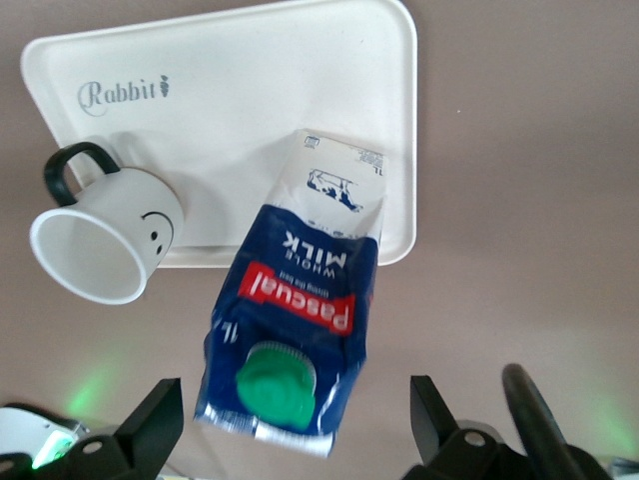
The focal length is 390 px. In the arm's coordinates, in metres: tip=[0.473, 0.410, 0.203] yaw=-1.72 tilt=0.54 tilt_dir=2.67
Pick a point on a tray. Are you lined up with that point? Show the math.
Tray: pixel (250, 80)
Going straight down, the gripper lands at: (296, 382)
Error right in the picture ~ -0.079 m
Error up in the picture ~ 0.074 m
Picture right, in the arm's axes = (cos(yaw), sin(yaw)) = (cos(-1.72), sin(-1.72)) = (-0.149, -0.989)
Picture up, in the arm's axes = (-sin(yaw), cos(yaw)) = (0.989, -0.149)
Move = error right * picture right + error up * picture up = -0.079 * (-0.149, -0.989) + 0.074 * (0.989, -0.149) = (0.085, 0.067) m
Goal = tip + move = (0.473, 0.410) + (0.085, 0.067) = (0.558, 0.477) m
Length of the move = sqrt(0.085**2 + 0.067**2) = 0.108 m
Lined up (within 0.02 m)? 0.108 >= 0.02, so no
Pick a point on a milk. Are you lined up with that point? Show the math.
Milk: pixel (300, 300)
Going straight down, the gripper lands at: (296, 382)
Error right in the picture ~ -0.005 m
Error up in the picture ~ 0.014 m
Picture right, in the arm's axes = (cos(yaw), sin(yaw)) = (cos(-1.72), sin(-1.72)) = (-0.149, -0.989)
Picture up, in the arm's axes = (-sin(yaw), cos(yaw)) = (0.989, -0.149)
Move = error right * picture right + error up * picture up = -0.005 * (-0.149, -0.989) + 0.014 * (0.989, -0.149) = (0.015, 0.003) m
Goal = tip + move = (0.473, 0.410) + (0.015, 0.003) = (0.488, 0.413) m
Length of the move = sqrt(0.015**2 + 0.003**2) = 0.015 m
Lined up (within 0.02 m)? 0.015 < 0.02, so yes
